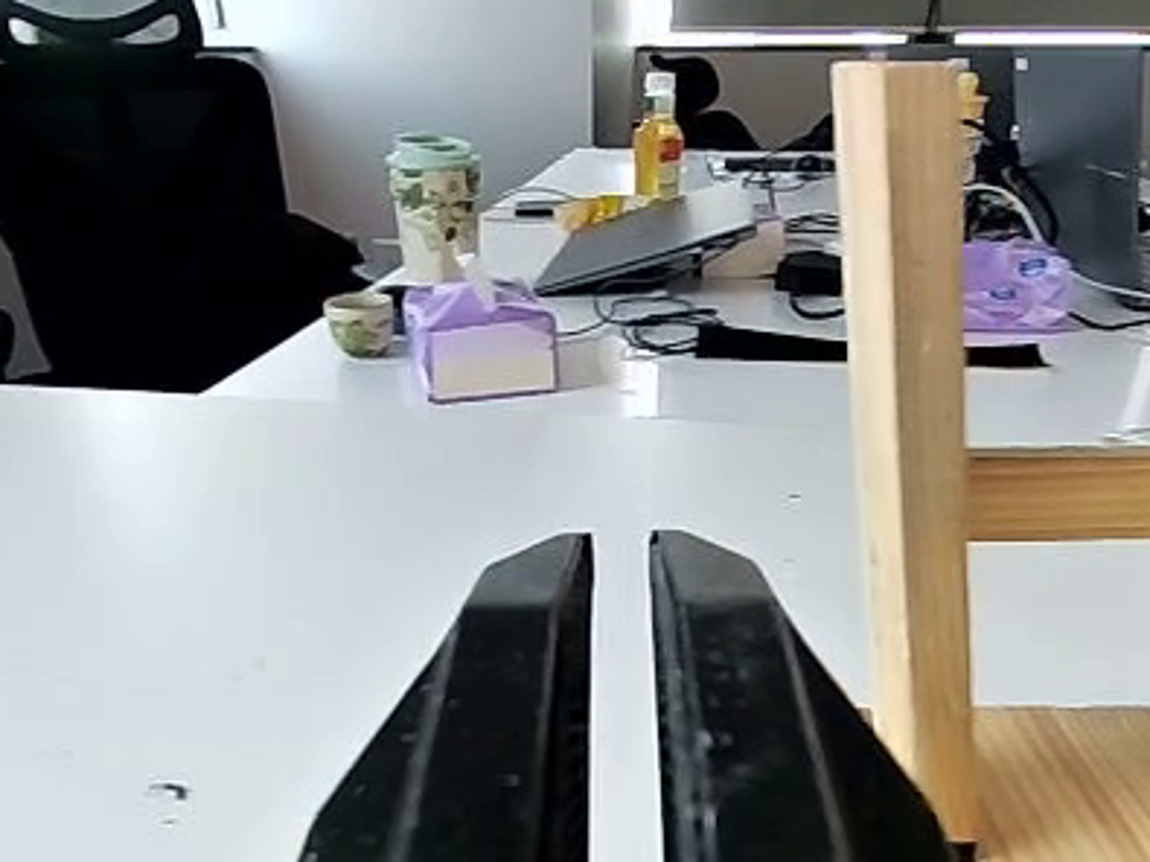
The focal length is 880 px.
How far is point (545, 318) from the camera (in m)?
0.637
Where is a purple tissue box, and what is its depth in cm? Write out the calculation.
Pixel: (473, 353)
Endpoints: (411, 346), (553, 333)
Apparent size = sqrt((553 - 411)^2 + (346 - 333)^2) = 143 px
Physical size ≈ 10.2 cm
Depth = focal length * physical size / apparent size = 880 * 10.2 / 143 = 62.8 cm
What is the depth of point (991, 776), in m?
0.288
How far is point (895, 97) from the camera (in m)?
0.201
